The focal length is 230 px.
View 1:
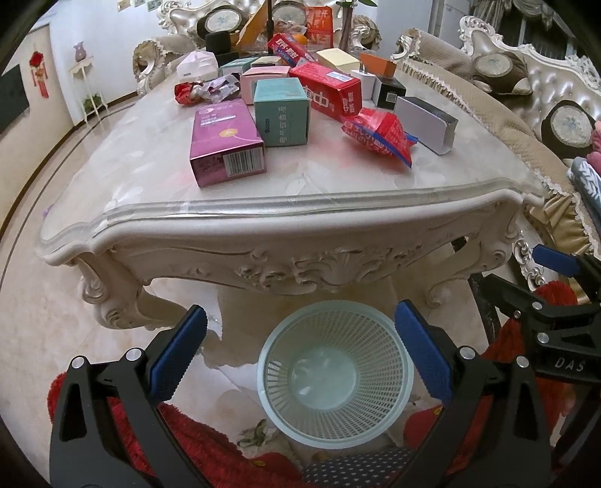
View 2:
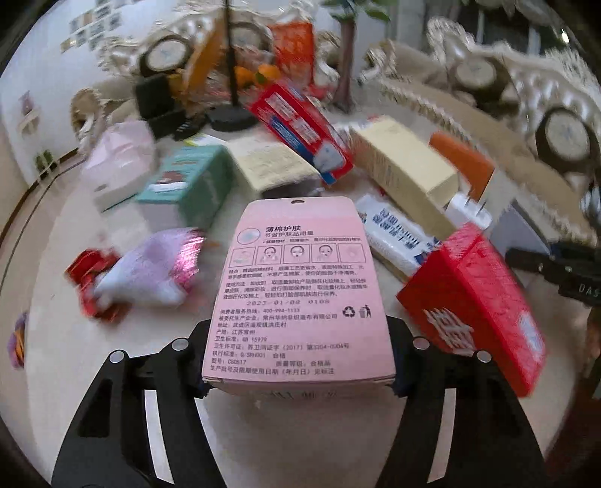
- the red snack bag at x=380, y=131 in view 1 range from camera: 0.168 meters
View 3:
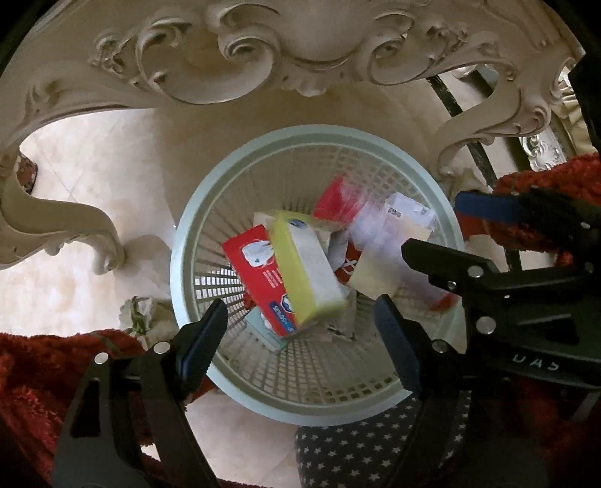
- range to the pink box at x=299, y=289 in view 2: 0.081 meters
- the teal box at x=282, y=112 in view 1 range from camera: 0.173 meters
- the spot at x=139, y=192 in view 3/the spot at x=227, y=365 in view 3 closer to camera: the spot at x=227, y=365 in view 3
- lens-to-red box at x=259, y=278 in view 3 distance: 0.191 meters
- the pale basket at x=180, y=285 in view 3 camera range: 0.147 meters
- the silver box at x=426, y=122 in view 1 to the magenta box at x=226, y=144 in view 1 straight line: 0.210 meters
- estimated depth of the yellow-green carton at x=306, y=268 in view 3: 0.164 meters
